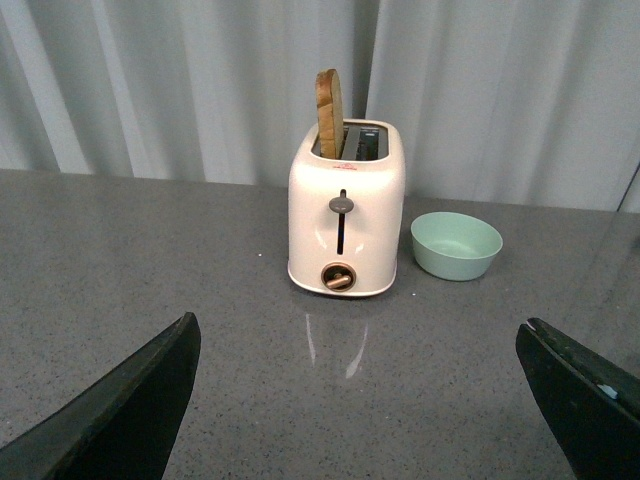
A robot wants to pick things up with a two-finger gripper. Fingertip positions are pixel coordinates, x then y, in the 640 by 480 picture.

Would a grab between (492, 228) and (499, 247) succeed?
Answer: No

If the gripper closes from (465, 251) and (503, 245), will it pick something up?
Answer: Yes

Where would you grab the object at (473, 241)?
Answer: [[466, 253], [514, 261]]

